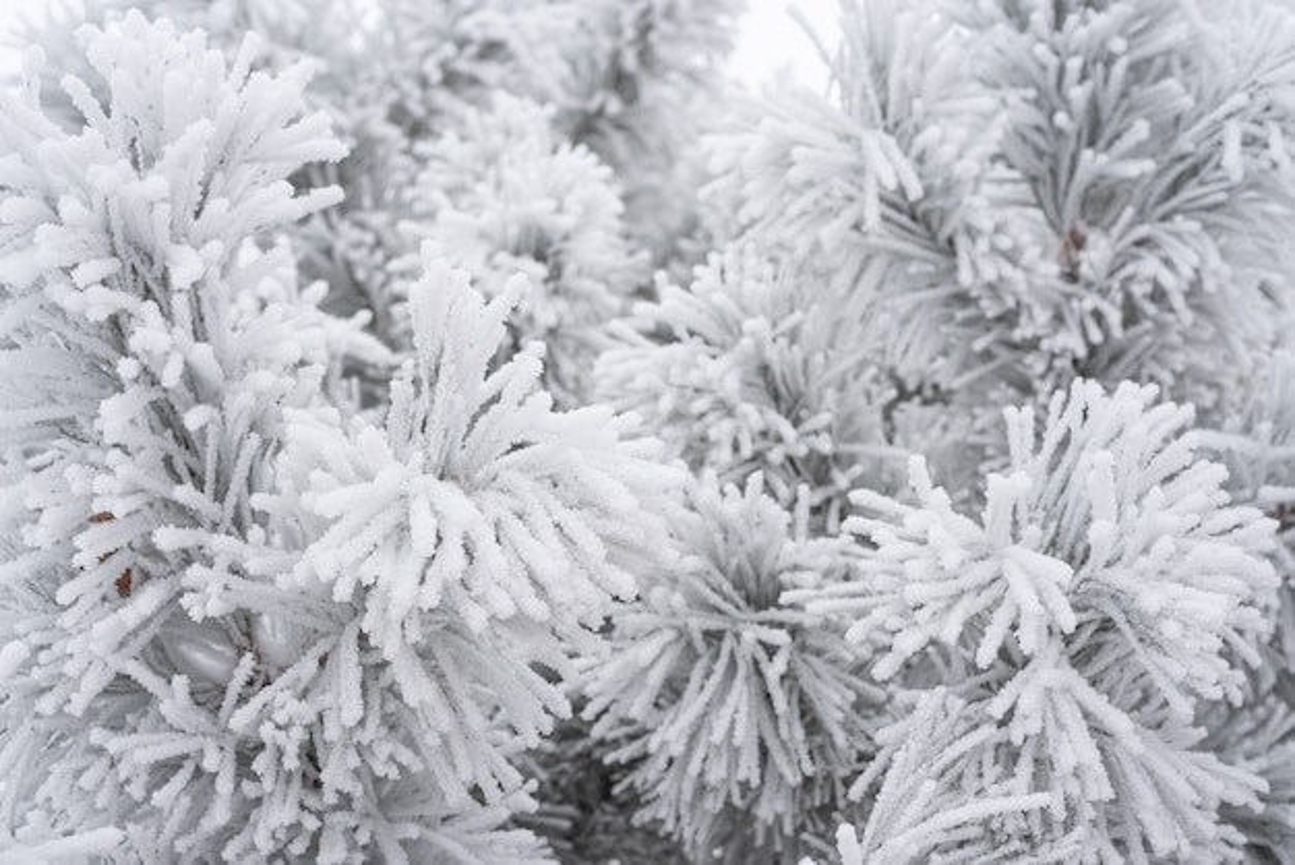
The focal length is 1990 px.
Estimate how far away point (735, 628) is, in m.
0.65
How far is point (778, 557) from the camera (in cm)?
65.2
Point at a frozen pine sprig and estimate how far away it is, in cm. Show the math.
Position in the image: (464, 549)
Endpoints: (439, 789), (514, 284)
Apparent size = √((514 - 439)² + (789 - 284)²) = 511 px
True size ≈ 13.7 cm
Distance = focal length × true size / apparent size = 1990 × 13.7 / 511 = 53.4 cm
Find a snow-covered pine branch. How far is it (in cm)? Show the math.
Position in the image: (735, 681)
Endpoints: (731, 487), (739, 859)
Apparent size = √((739 - 731)² + (859 - 487)²) = 372 px
True size ≈ 12.2 cm
Distance = focal length × true size / apparent size = 1990 × 12.2 / 372 = 65.3 cm
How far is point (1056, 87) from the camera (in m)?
0.71
